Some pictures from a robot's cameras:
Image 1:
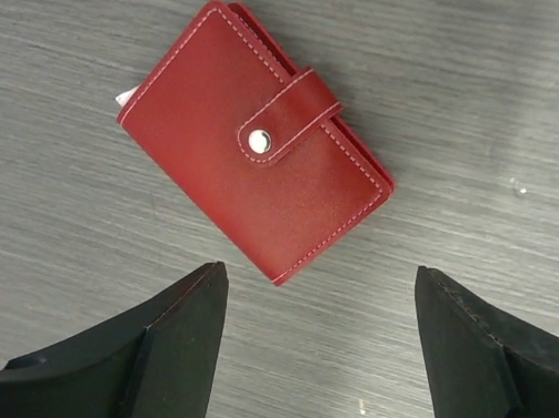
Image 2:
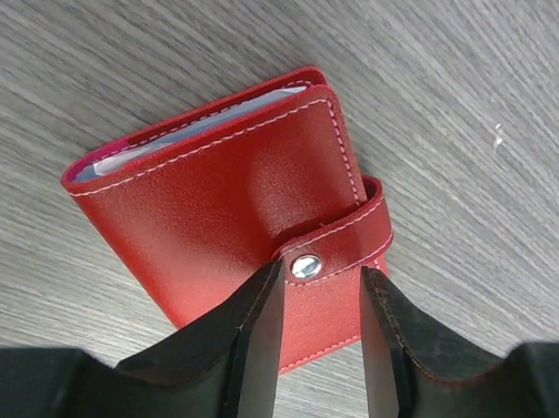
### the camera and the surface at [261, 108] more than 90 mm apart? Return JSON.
{"value": true}

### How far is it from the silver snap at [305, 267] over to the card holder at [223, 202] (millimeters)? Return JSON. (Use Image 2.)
{"value_mm": 34}

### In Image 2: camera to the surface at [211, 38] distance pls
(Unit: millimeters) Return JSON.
{"value_mm": 128}

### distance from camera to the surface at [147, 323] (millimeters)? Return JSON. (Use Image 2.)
{"value_mm": 181}

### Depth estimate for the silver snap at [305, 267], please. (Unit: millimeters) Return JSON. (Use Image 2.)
{"value_mm": 148}

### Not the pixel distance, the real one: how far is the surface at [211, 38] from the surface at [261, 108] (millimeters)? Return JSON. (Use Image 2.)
{"value_mm": 23}

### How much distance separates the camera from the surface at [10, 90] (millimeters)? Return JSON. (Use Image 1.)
{"value_mm": 254}

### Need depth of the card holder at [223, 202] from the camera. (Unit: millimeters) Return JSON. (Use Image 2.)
{"value_mm": 133}

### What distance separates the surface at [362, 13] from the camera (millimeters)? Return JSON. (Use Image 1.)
{"value_mm": 188}

